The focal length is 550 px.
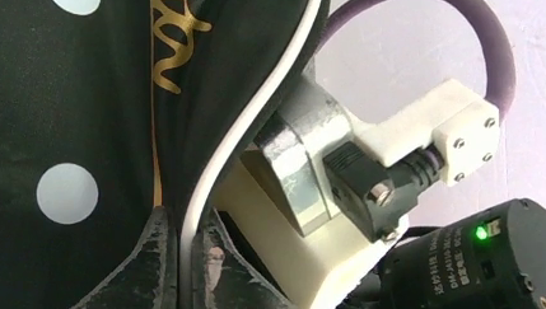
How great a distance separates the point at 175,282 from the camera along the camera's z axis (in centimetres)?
9.3

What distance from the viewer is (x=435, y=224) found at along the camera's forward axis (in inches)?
30.53

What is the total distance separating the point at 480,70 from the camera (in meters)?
0.759

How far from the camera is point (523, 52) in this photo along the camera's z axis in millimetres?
739

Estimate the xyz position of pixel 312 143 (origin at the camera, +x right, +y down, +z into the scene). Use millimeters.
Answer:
(10, -3, 153)

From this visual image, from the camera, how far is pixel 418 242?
0.215 m

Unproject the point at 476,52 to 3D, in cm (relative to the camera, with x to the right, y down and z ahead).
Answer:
(26.2, -13.3, 76.0)

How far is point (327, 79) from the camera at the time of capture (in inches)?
32.81

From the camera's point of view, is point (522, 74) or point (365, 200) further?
point (522, 74)

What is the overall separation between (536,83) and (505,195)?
0.475 ft

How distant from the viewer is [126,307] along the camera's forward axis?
0.080 m

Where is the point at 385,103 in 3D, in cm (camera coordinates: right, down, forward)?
(15.4, -7.2, 80.3)

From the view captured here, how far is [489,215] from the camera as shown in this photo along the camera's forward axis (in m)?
0.194

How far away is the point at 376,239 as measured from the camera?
0.157 metres

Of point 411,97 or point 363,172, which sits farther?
point 411,97

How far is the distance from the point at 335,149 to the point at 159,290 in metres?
0.078

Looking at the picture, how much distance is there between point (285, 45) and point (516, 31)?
0.688 m

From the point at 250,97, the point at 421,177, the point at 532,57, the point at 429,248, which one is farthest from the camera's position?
the point at 532,57

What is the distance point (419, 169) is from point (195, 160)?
0.207ft

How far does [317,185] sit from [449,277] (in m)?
0.069

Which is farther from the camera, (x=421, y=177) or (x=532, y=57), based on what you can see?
(x=532, y=57)

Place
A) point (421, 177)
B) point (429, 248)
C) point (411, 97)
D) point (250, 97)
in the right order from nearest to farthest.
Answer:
1. point (250, 97)
2. point (421, 177)
3. point (429, 248)
4. point (411, 97)

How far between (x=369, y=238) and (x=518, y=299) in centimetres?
5.1
